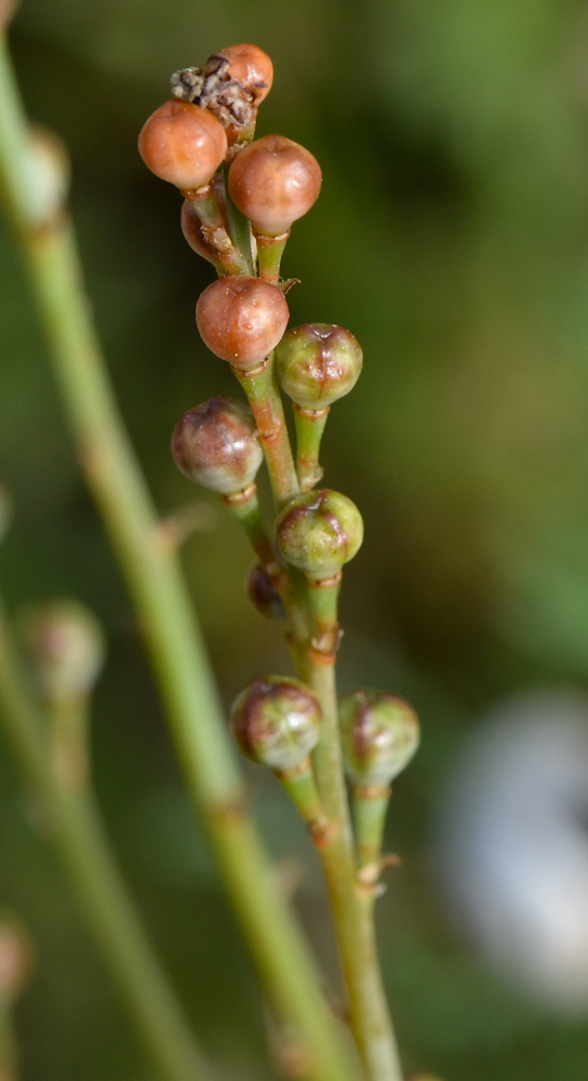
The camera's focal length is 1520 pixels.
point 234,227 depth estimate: 91mm
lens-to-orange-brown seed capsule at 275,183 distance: 85mm
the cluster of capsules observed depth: 96mm
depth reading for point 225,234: 89mm
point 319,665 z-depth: 99mm
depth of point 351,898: 103mm
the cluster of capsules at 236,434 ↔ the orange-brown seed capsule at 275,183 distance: 17mm
